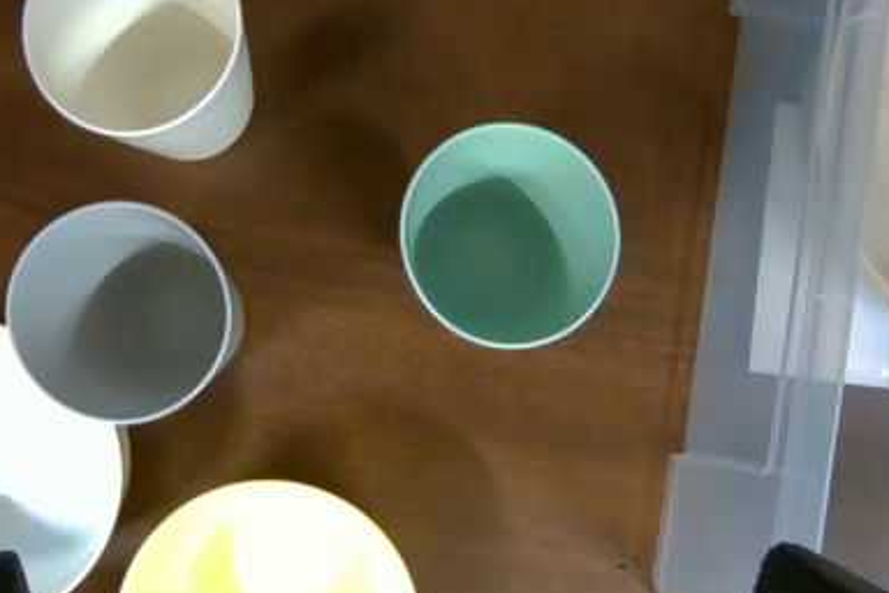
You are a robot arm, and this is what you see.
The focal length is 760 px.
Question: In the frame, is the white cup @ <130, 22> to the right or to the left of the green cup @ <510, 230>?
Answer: Left

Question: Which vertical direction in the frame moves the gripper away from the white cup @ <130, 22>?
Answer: Down

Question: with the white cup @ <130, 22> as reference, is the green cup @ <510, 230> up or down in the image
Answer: Down

